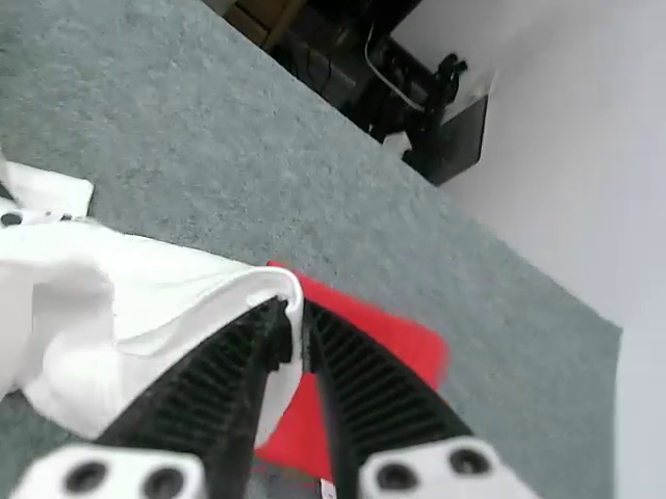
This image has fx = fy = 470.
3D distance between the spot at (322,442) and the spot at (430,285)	20 cm.
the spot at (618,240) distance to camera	65 cm.
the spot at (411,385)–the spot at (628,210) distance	69 cm.
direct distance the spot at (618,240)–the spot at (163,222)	60 cm.
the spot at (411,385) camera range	10 cm.
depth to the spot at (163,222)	36 cm.
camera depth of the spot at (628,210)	66 cm.
